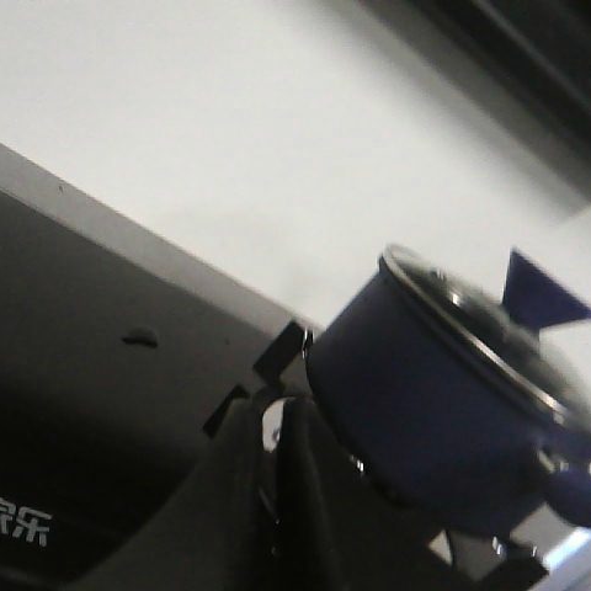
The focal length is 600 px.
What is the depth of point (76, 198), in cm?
53.2
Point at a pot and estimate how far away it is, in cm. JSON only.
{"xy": [438, 384], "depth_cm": 29.0}
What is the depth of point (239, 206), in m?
0.58
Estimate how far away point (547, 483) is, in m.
0.27
